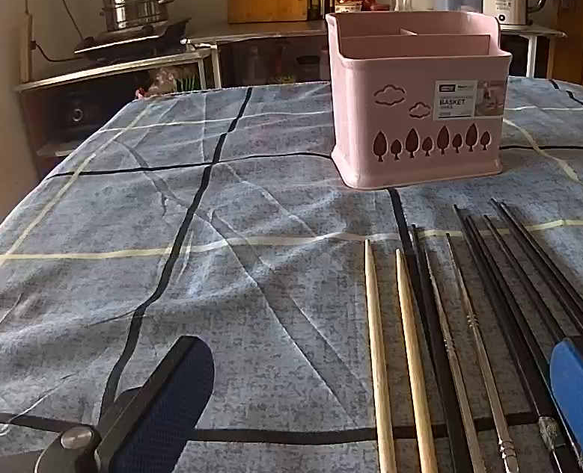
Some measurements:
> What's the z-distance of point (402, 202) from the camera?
Roughly 13.6 in from the viewpoint.
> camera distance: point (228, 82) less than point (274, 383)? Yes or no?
No.
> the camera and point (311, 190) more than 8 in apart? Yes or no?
Yes.
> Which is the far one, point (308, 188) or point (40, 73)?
Looks like point (40, 73).
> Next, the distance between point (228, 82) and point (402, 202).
My estimate is 49.9 in.
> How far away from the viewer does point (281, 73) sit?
It's roughly 64.7 in from the lens.
